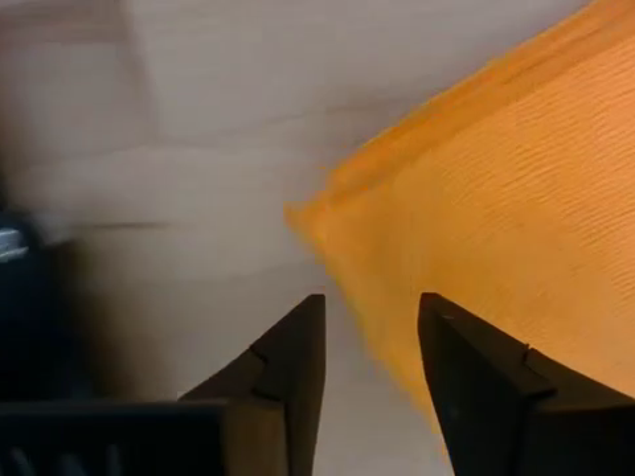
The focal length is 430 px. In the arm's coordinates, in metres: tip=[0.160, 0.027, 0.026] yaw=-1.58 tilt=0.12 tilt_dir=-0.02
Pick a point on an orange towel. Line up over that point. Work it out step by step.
Orange towel: at (544, 202)
Going straight down, the gripper lands at: (358, 270)
Gap right in the picture ≈ 0.060 m
Gap up in the picture ≈ 0.024 m
Picture right, in the arm's axes = (cos(yaw), sin(yaw)) = (cos(-1.58), sin(-1.58)) = (-0.009, -1.000)
Picture up, in the arm's axes = (-sin(yaw), cos(yaw)) = (1.000, -0.009)
Move = gap right · picture right + gap up · picture up = 0.060 · (-0.009, -1.000) + 0.024 · (1.000, -0.009) = (0.023, -0.060) m
New position = tip + move = (0.160, 0.027) + (0.023, -0.060) = (0.183, -0.033) m
Distance to move = √(0.023² + (-0.060)²) = 0.064 m
Lined up before the move (within 0.02 m)? 0.064 ≥ 0.02, so no
